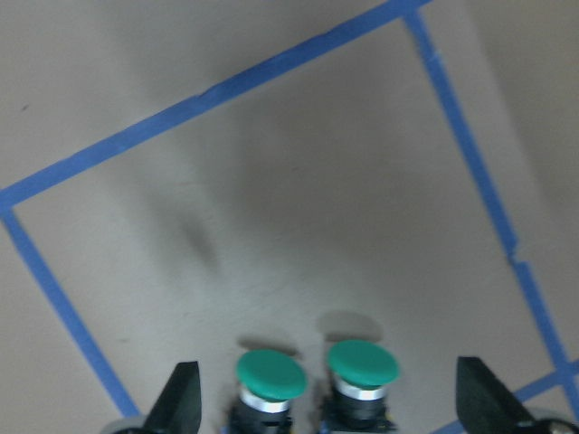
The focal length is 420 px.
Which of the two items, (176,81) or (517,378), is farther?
(517,378)

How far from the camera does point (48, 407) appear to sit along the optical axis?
239mm

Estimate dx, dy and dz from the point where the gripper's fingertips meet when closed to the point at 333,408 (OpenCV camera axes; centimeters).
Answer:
(1.0, 4.4, 6.5)

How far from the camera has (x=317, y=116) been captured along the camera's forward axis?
0.23 meters

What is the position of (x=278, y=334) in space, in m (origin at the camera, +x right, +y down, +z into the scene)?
(-0.008, 0.067, 0.243)

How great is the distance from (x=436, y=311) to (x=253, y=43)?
0.598 feet

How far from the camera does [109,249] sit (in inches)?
9.00

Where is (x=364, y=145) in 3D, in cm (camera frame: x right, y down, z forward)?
(4.0, -4.0, 23.1)

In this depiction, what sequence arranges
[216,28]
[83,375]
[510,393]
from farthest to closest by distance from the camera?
[83,375]
[216,28]
[510,393]

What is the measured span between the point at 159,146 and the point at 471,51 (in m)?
0.18

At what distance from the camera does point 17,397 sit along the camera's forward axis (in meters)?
0.24

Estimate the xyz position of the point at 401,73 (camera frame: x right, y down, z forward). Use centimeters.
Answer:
(5.9, -7.8, 22.7)

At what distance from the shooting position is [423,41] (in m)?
0.23

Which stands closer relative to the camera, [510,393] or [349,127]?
[510,393]

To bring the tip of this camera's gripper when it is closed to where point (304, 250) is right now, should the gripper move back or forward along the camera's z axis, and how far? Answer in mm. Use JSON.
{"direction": "forward", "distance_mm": 77}

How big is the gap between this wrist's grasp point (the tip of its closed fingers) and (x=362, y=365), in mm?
68

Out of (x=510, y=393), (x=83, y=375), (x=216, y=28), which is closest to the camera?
(x=510, y=393)

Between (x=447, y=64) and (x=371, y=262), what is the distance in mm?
117

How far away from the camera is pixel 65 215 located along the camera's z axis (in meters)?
0.23

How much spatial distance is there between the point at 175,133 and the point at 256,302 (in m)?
0.10

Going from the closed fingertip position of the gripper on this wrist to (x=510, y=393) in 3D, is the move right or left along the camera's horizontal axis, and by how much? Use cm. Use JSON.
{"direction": "right", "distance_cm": 4.9}

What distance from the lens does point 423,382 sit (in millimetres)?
253

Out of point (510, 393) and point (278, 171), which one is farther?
point (278, 171)

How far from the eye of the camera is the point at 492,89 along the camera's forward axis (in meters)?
0.23

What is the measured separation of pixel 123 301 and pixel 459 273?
19.2 cm

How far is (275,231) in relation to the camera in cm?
23.4

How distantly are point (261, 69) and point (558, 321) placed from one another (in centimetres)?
23.0
